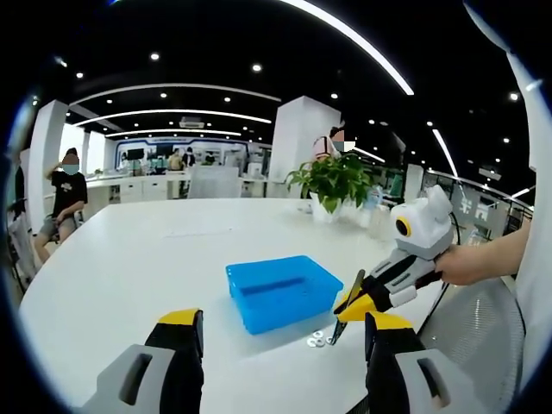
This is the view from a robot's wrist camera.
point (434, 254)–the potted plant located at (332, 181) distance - 0.576 metres
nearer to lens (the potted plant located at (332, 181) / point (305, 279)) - Point (305, 279)
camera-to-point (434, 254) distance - 0.156 metres
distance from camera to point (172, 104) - 2.997 metres
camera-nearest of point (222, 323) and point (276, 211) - Point (222, 323)
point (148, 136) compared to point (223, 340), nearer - Point (223, 340)
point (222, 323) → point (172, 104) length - 4.845 metres
